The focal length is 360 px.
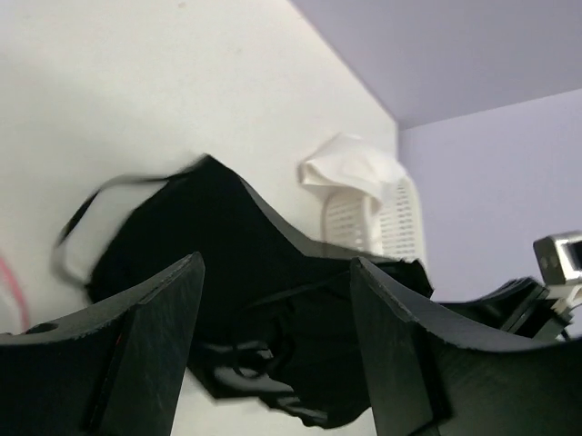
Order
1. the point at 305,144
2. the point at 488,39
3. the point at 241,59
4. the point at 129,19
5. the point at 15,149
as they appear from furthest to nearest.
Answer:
the point at 488,39
the point at 305,144
the point at 241,59
the point at 129,19
the point at 15,149

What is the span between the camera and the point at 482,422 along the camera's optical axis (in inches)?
2.14

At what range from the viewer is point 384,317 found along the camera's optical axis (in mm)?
99

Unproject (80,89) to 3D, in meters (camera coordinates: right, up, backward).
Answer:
(-0.162, 0.101, -0.272)

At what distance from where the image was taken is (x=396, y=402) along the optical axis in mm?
88

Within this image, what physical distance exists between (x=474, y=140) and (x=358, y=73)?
31.6 cm

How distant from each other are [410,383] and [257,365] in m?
0.221

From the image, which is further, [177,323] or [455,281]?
[455,281]

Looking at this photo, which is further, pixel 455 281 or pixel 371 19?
pixel 455 281

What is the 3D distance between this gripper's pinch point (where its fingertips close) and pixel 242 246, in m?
0.155

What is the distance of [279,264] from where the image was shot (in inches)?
11.54

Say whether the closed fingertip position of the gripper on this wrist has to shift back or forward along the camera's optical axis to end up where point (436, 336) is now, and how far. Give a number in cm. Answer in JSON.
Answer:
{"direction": "back", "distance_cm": 8.0}

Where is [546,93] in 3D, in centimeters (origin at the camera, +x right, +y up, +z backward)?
(51.1, 25.3, -69.8)

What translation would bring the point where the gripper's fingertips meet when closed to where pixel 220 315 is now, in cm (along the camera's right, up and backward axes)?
(-4.8, -5.6, -12.6)

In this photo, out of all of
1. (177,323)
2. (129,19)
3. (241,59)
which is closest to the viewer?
(177,323)

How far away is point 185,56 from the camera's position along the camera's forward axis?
0.357 m

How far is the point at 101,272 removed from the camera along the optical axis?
27.2 cm

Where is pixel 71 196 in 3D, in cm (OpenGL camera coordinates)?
(-16.2, 1.8, -26.2)

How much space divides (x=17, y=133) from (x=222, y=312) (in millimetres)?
190

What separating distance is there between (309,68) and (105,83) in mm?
340

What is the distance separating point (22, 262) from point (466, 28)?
25.36 inches

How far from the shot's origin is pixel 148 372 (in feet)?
0.310

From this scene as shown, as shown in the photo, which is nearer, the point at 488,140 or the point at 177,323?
the point at 177,323

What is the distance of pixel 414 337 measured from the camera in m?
0.075

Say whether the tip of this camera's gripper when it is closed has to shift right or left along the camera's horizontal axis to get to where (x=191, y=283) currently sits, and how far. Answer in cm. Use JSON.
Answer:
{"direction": "left", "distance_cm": 3.0}

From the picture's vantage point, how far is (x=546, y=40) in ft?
1.845

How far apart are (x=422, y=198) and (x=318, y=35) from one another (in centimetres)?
44.6
